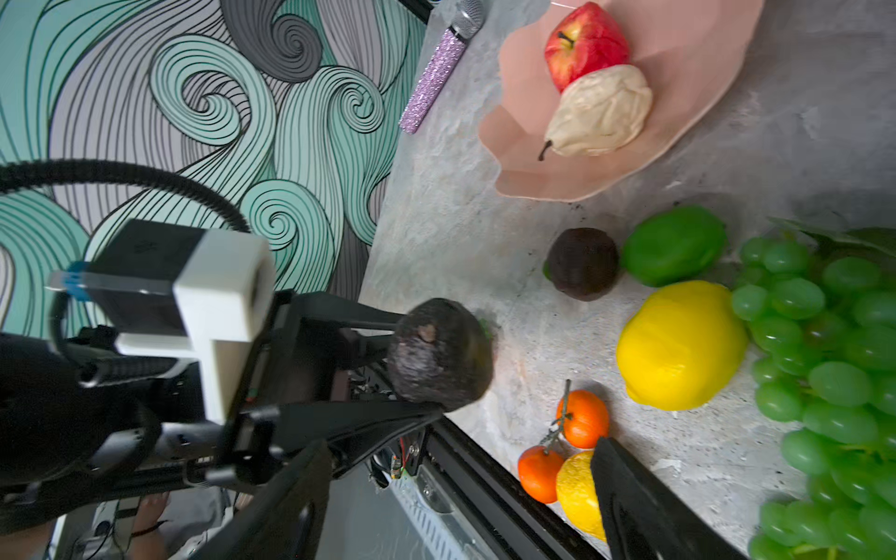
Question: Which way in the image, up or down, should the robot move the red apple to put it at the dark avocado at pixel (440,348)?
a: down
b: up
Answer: a

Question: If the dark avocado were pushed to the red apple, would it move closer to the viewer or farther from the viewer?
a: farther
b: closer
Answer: a

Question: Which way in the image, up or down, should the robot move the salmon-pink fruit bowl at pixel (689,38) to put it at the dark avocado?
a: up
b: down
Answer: b

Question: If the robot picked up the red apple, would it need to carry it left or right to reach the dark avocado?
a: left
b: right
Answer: a

